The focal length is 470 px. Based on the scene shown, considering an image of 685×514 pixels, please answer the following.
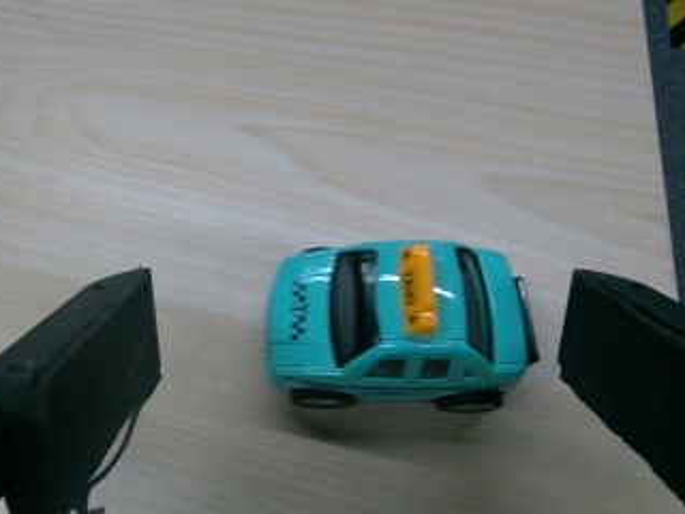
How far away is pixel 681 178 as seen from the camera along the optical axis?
3.064 feet

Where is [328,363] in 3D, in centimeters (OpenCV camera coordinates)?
(-0.3, 2.4, 10.5)

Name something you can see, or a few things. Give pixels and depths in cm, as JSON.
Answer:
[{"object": "teal toy taxi", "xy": [401, 322], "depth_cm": 10.4}]

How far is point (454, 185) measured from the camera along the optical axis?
0.514 feet

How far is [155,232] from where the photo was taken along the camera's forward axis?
14.6 centimetres

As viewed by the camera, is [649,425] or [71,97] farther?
[71,97]

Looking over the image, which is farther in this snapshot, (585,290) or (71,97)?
(71,97)

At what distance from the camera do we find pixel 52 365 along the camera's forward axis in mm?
59

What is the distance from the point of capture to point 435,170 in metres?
0.16

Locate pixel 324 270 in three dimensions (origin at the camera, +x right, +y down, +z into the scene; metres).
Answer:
(-0.005, 0.003, 0.114)

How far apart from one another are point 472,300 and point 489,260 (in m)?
0.01

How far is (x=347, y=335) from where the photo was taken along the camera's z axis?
0.347 feet

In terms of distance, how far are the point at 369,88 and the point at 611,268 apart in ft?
0.34

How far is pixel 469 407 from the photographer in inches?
4.63

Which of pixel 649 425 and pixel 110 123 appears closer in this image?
pixel 649 425

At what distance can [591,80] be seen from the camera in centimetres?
18.0

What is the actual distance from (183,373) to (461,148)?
11.6 centimetres

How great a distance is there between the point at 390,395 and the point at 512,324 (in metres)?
0.03
